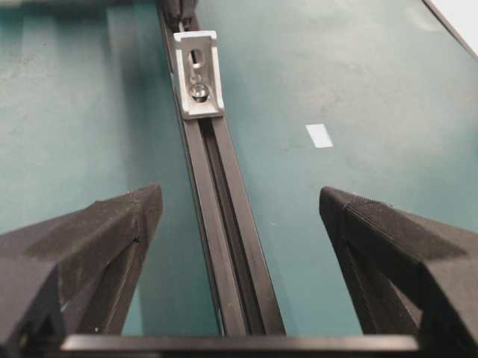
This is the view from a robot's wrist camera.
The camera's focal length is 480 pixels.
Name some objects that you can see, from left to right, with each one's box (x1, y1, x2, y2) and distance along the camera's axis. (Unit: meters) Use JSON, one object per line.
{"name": "black aluminum extrusion rail", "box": [158, 5, 285, 336], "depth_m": 0.157}
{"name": "silver metal corner bracket", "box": [173, 31, 225, 119], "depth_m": 0.217}
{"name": "metal screw", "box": [189, 84, 209, 103], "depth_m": 0.216}
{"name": "white paper piece", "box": [306, 124, 333, 148], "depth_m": 0.266}

